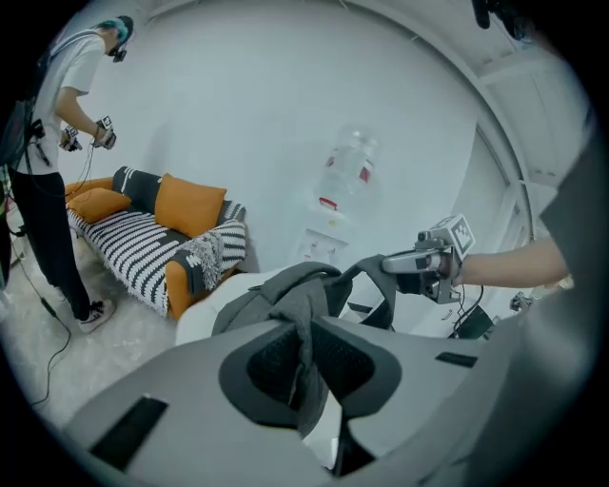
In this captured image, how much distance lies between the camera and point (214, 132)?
783 mm

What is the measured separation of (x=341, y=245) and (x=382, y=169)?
65.1 centimetres

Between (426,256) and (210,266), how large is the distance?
675 mm

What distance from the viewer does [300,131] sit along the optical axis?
794 millimetres

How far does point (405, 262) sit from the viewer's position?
0.679ft

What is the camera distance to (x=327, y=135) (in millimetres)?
800

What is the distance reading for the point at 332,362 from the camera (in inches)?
2.95

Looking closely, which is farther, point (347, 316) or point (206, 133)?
point (206, 133)

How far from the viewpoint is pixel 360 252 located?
108.3 cm

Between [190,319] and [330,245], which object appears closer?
[190,319]

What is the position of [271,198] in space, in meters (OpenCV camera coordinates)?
(-0.205, -0.295, 0.950)

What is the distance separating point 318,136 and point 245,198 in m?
0.647

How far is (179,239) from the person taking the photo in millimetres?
744

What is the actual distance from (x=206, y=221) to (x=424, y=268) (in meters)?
1.012

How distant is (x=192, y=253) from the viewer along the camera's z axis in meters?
0.470

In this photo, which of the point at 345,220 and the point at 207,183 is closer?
the point at 345,220

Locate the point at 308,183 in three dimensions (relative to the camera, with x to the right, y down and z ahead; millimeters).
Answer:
(48, -386, 911)
